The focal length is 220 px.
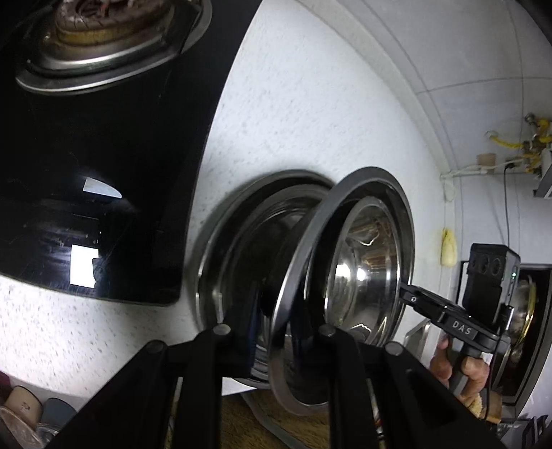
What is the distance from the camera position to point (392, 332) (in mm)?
188

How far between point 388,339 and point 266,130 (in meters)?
0.24

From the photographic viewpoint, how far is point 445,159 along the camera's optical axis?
1.993 feet

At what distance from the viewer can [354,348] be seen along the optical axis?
2.57 inches

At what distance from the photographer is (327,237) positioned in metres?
0.12

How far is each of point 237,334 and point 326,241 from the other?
0.228 ft

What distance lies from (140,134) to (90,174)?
0.04 m

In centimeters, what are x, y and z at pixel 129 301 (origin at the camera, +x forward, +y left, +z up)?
(11.1, 9.2, -4.8)

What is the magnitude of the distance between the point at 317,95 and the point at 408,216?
0.17 metres

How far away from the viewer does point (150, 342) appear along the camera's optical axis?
0.07 meters

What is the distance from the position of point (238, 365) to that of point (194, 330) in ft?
0.31

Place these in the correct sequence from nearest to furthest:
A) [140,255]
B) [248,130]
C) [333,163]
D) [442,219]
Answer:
[140,255] → [248,130] → [333,163] → [442,219]

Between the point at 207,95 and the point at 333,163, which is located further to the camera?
the point at 333,163

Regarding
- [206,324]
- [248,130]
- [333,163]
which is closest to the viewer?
[206,324]

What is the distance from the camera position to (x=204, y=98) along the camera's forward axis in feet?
0.47

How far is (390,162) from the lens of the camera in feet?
1.12

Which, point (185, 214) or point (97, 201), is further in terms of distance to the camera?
point (185, 214)

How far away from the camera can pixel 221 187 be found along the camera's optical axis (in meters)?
0.16

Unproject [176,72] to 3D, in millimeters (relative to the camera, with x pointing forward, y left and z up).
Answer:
(126, 75, 116)

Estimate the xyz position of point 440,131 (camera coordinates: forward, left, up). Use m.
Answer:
(0.486, -0.499, 0.284)

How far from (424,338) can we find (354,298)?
2.309 ft

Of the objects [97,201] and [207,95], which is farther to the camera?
[207,95]

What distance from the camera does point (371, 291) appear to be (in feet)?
0.62
